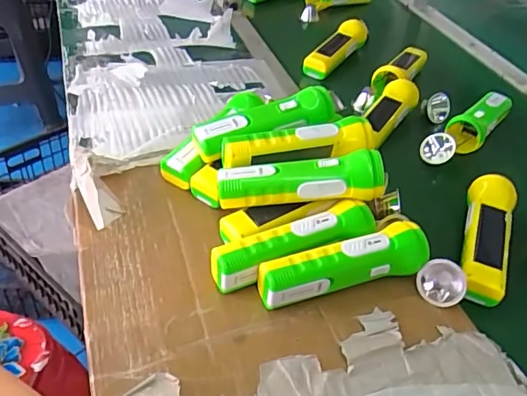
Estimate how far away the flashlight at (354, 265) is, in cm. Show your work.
Endpoints: (257, 284), (428, 242)
Physical size ≈ 16.1 cm
Size in pixels = √((428 − 257)² + (284 − 242)²) = 176 px
Focal length ≈ 510 px
Depth = focal length × physical size / size in pixels = 510 × 16.1 / 176 = 46.7 cm
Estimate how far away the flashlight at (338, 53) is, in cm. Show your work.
Endpoints: (304, 74), (364, 22)
Physical size ≈ 12.2 cm
Size in pixels = √((364 − 304)² + (74 − 22)²) = 79 px
Depth = focal length × physical size / size in pixels = 510 × 12.2 / 79 = 78.8 cm
